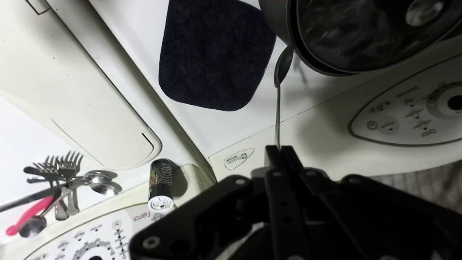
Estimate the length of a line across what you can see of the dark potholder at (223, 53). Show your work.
Physical span: about 15.6 cm
Edges: (162, 44), (268, 61)
Span in pixels = sqrt((268 - 162)^2 + (61 - 44)^2) = 107 px
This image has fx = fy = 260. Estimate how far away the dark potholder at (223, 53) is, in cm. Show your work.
Distance from the camera = focal length * physical span / span in pixels = 260 * 15.6 / 107 = 37.9 cm
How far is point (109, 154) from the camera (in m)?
0.44
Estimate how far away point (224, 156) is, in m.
0.51
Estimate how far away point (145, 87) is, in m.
0.39
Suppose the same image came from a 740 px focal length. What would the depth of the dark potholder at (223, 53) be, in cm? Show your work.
Distance from the camera = focal length * physical span / span in pixels = 740 * 15.6 / 107 = 107.9 cm
